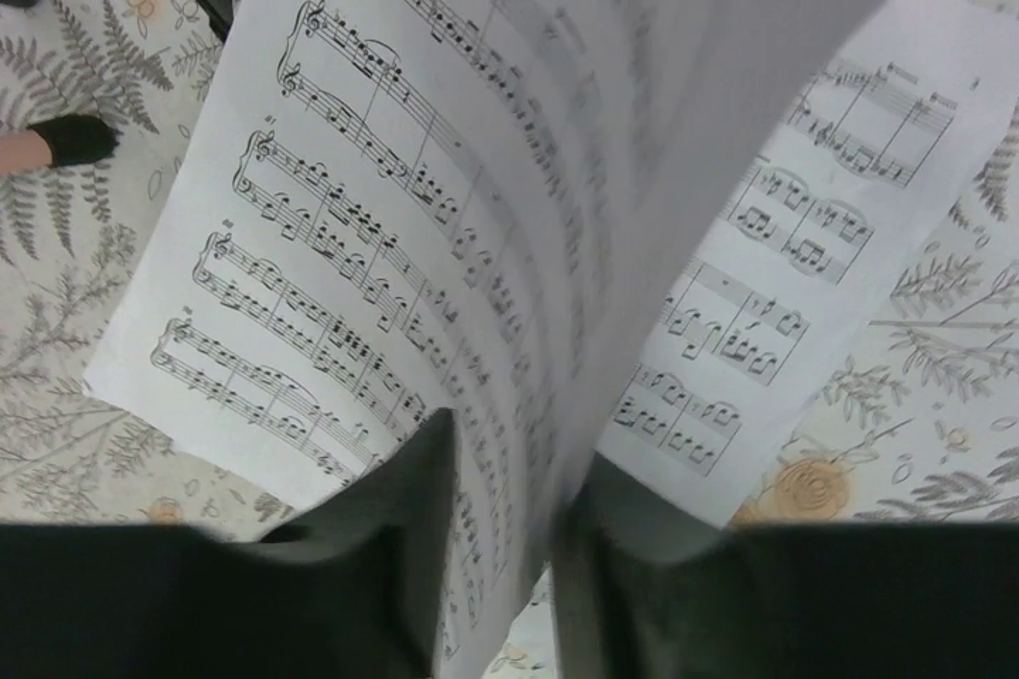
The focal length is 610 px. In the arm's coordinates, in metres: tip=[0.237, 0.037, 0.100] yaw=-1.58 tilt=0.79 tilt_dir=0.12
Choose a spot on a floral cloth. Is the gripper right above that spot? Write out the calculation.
Floral cloth: at (943, 434)
Going straight down, the gripper lands at: (533, 370)
Gap right in the picture ≈ 0.154 m
Gap up in the picture ≈ -0.024 m
Picture right, in the arm's axes = (cos(yaw), sin(yaw)) = (cos(-1.58), sin(-1.58)) = (-0.009, -1.000)
Picture up, in the arm's axes = (-sin(yaw), cos(yaw)) = (1.000, -0.009)
Move = gap right × picture right + gap up × picture up = 0.154 × (-0.009, -1.000) + (-0.024) × (1.000, -0.009) = (-0.025, -0.154) m
New position = tip + move = (0.237, 0.037) + (-0.025, -0.154) = (0.212, -0.117) m
Distance to move = √((-0.025)² + (-0.154)²) = 0.156 m
Lined up (within 0.02 m)? 0.156 ≥ 0.02, so no
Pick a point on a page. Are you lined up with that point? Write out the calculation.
Page: at (889, 133)
Going straight down, the gripper lands at: (533, 370)
Gap right in the picture ≈ 0.127 m
Gap up in the picture ≈ 0.086 m
Picture right, in the arm's axes = (cos(yaw), sin(yaw)) = (cos(-1.58), sin(-1.58)) = (-0.009, -1.000)
Picture up, in the arm's axes = (-sin(yaw), cos(yaw)) = (1.000, -0.009)
Move = gap right × picture right + gap up × picture up = 0.127 × (-0.009, -1.000) + 0.086 × (1.000, -0.009) = (0.085, -0.128) m
New position = tip + move = (0.237, 0.037) + (0.085, -0.128) = (0.322, -0.091) m
Distance to move = √(0.085² + (-0.128)²) = 0.154 m
Lined up (within 0.02 m)? 0.154 ≥ 0.02, so no
